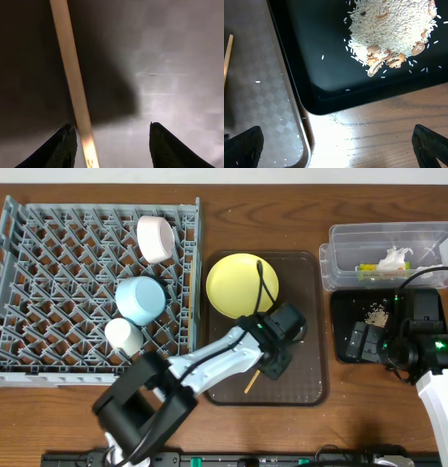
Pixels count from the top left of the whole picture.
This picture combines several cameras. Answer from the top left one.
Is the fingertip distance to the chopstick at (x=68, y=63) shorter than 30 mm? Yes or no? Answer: No.
